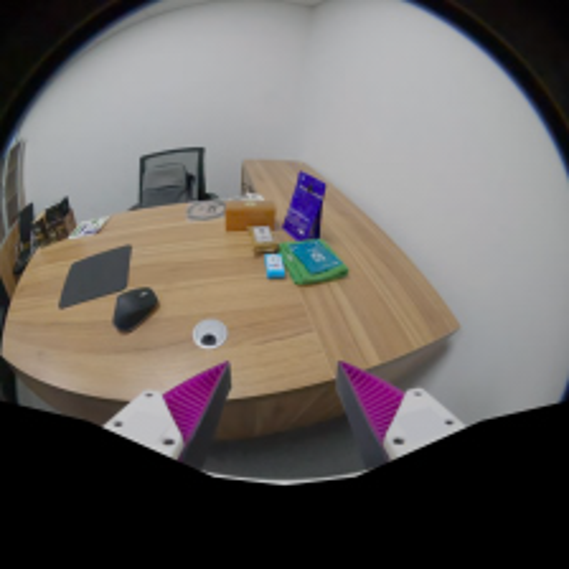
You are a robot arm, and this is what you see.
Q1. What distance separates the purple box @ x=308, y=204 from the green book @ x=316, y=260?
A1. 0.177 meters.

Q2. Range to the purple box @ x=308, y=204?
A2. 0.609 meters.

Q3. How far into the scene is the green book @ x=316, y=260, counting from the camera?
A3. 0.557 meters.

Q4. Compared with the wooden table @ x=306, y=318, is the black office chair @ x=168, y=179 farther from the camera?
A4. Yes.

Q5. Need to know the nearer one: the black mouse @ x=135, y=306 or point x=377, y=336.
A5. The black mouse @ x=135, y=306.

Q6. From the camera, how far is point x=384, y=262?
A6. 0.664 meters.

